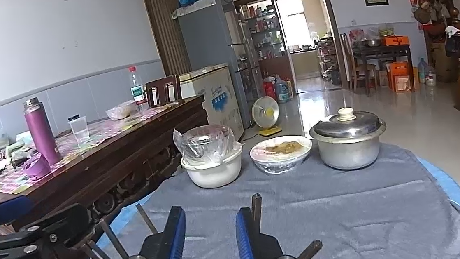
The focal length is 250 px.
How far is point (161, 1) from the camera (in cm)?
272.7
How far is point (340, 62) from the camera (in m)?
3.957
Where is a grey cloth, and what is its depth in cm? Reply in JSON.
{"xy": [384, 220], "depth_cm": 37.0}
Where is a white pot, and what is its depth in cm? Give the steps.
Pixel: (220, 175)
Edge pixels: (188, 175), (241, 163)
Apparent size = sqrt((241 - 188)**2 + (175 - 163)**2) = 54 px
Real size ~ 14.8 cm
Depth = focal length * real size / apparent size = 250 * 14.8 / 54 = 68.5 cm
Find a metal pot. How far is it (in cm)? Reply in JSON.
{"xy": [348, 136], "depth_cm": 54.0}
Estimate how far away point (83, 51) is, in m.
1.683
